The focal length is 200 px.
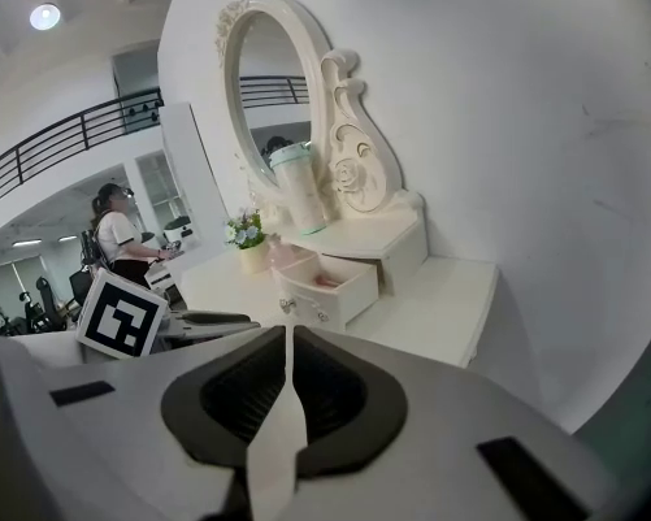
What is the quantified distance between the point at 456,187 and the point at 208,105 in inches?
50.63

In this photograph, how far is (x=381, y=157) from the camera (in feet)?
1.01

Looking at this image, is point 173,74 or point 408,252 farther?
point 173,74

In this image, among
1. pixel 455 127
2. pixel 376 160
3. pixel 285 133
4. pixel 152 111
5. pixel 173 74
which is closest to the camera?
pixel 455 127

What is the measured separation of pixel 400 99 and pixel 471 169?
15.9 cm

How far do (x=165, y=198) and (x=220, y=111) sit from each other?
283.5 cm

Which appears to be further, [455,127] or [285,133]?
[285,133]

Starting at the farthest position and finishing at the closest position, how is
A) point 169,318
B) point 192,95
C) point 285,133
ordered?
point 192,95, point 285,133, point 169,318

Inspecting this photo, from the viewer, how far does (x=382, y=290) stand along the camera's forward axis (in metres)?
0.31

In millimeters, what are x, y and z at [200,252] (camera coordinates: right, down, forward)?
(-918, -40, 1278)

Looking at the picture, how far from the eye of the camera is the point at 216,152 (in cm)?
100.6

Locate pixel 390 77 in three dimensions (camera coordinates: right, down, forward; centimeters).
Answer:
(12.2, -29.8, 24.5)

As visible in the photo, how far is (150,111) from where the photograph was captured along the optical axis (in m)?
2.03

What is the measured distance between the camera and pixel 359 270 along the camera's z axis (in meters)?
0.31

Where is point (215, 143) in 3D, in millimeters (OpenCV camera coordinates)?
(-671, -721, 963)

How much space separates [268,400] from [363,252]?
0.728ft

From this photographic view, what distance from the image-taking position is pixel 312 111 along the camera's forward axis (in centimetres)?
33.2

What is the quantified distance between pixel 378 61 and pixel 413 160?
0.18m

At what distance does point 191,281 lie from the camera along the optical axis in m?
0.64

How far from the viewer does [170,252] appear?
4.261 ft

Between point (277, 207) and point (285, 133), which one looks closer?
point (285, 133)

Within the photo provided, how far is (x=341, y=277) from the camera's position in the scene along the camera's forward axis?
0.34 meters

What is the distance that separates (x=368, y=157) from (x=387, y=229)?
5.31 inches
